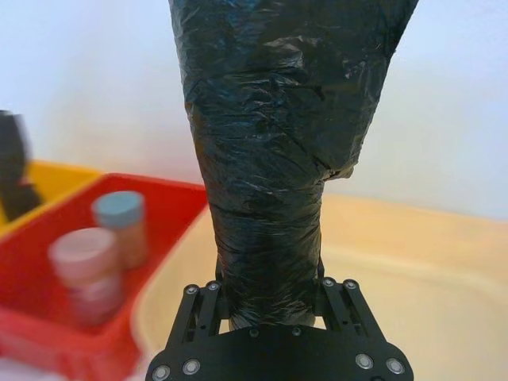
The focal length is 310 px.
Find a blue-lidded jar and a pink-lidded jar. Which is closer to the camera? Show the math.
Blue-lidded jar: at (119, 210), depth ~ 33.6 cm
Pink-lidded jar: at (83, 255), depth ~ 27.0 cm
Compare the depths: 27.0 < 33.6
Answer: pink-lidded jar
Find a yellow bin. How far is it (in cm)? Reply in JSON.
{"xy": [55, 180], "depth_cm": 46.7}
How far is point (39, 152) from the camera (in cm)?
55.3
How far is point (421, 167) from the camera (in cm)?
38.7
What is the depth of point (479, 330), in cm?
31.1
